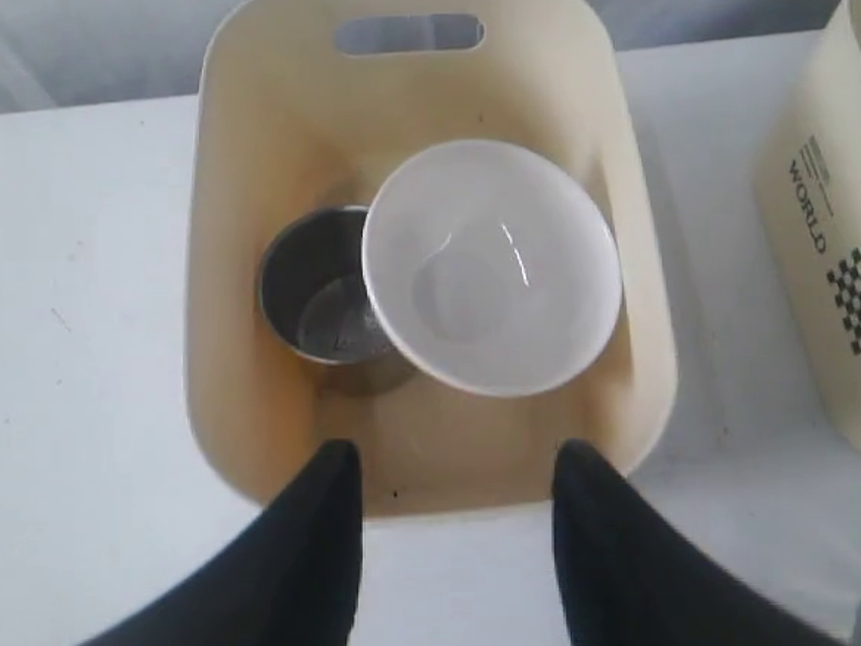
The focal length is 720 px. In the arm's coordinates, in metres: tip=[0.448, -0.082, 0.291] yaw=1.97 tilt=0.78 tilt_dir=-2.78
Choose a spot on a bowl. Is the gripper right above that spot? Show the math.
Bowl: pixel (491, 266)
Where the gripper would land: (432, 581)
Offset right in the picture ≈ 0.023 m
Offset up in the picture ≈ 0.126 m
Picture right, in the arm's axes = (cos(yaw), sin(yaw)) = (cos(1.97), sin(1.97)) = (-0.389, 0.921)
Picture up, in the arm's axes = (-sin(yaw), cos(yaw)) = (-0.921, -0.389)
Move = offset right * picture right + offset up * picture up = 0.023 * (-0.389, 0.921) + 0.126 * (-0.921, -0.389) = (-0.125, -0.028) m
Target = tip + move = (0.448, -0.082) + (-0.125, -0.028) = (0.323, -0.110) m
Distance to move = sqrt((-0.125)^2 + (-0.028)^2) = 0.128 m
Lined up (within 0.02 m)? 0.128 >= 0.02, so no
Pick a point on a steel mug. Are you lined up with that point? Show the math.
Steel mug: pixel (322, 294)
Where the gripper would land: (432, 581)
Offset right in the picture ≈ -0.065 m
Offset up in the picture ≈ 0.151 m
Picture right, in the arm's axes = (cos(yaw), sin(yaw)) = (cos(1.97), sin(1.97)) = (-0.389, 0.921)
Picture up, in the arm's axes = (-sin(yaw), cos(yaw)) = (-0.921, -0.389)
Move = offset right * picture right + offset up * picture up = -0.065 * (-0.389, 0.921) + 0.151 * (-0.921, -0.389) = (-0.114, -0.119) m
Target = tip + move = (0.448, -0.082) + (-0.114, -0.119) = (0.334, -0.201) m
Distance to move = sqrt((-0.114)^2 + (-0.119)^2) = 0.165 m
Lined up (within 0.02 m)? 0.165 >= 0.02, so no
